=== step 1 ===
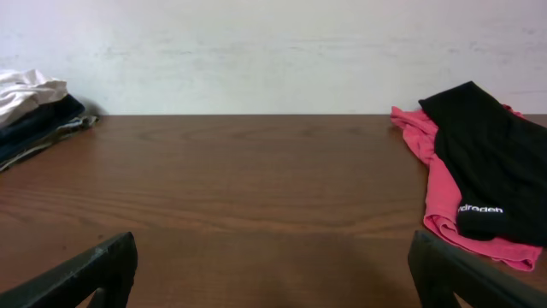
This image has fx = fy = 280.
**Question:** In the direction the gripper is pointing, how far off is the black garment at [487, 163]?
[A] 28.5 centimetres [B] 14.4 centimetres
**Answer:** [A] 28.5 centimetres

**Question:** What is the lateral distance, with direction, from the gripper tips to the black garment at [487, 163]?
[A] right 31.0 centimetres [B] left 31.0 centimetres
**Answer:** [A] right 31.0 centimetres

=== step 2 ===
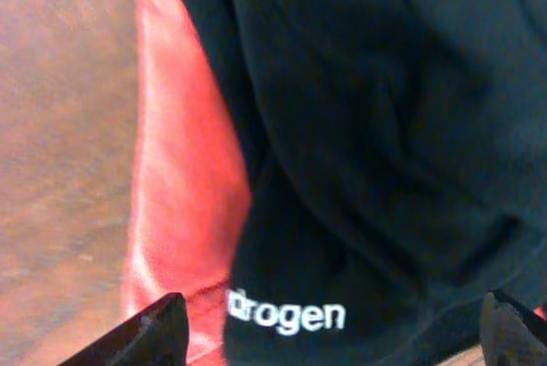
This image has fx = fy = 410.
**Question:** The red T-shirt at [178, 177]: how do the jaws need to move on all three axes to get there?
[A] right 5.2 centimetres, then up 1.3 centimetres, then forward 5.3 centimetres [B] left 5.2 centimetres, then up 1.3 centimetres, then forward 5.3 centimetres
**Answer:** [B] left 5.2 centimetres, then up 1.3 centimetres, then forward 5.3 centimetres

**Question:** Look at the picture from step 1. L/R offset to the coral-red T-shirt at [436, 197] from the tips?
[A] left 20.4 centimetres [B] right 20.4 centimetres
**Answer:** [B] right 20.4 centimetres

